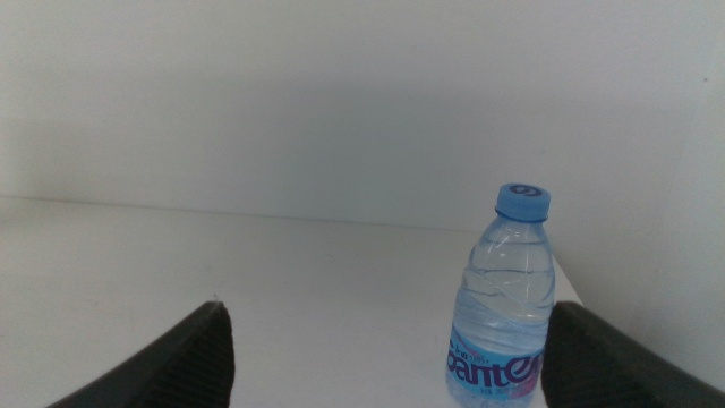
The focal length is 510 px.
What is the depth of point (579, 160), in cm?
61.2
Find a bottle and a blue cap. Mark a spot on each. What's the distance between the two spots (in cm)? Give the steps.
Bottle: pixel (504, 298), depth ≈ 32.8 cm
Blue cap: pixel (522, 204), depth ≈ 31.1 cm
Gap across the image ≈ 6.0 cm
Depth gap = 32.8 - 31.1 = 1.7 cm
Straight-line distance = √(gap across the image² + depth gap²) = √(6.0² + 1.7²) = 6.2 cm
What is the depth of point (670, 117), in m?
0.586
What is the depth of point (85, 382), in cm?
36.6
